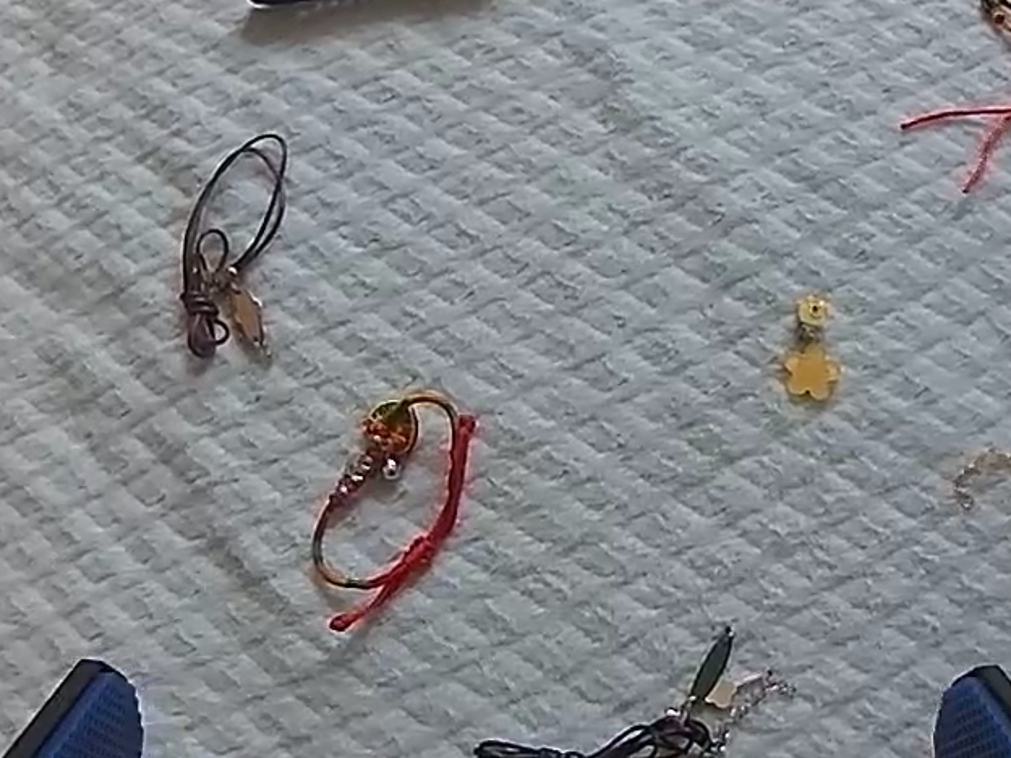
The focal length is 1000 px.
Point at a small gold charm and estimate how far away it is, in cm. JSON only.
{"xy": [814, 373], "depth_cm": 35.2}
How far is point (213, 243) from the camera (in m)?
0.381
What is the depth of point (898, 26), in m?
0.396
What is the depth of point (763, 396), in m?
0.354
